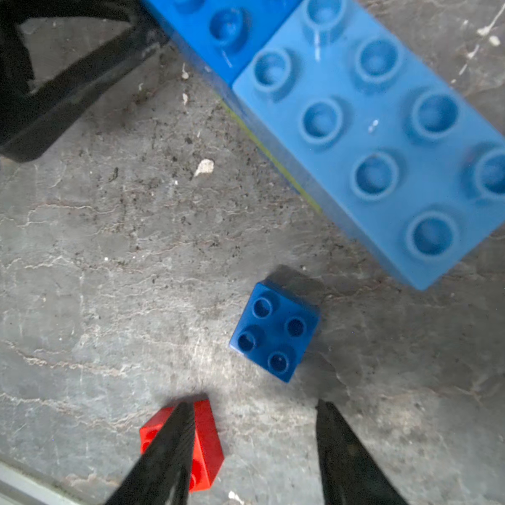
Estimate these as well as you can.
How far from the tips of my gripper is the small blue brick at column 277, row 325 (cm)? Leave out the unit.
3.8

How far to the side of the end effector does the separate light blue long brick at column 406, row 167 lie (cm)? Leave out the unit. Positive means right.
+3.1

Say the depth of the separate light blue long brick at column 406, row 167. Use cm. Leave out the unit.
6.0

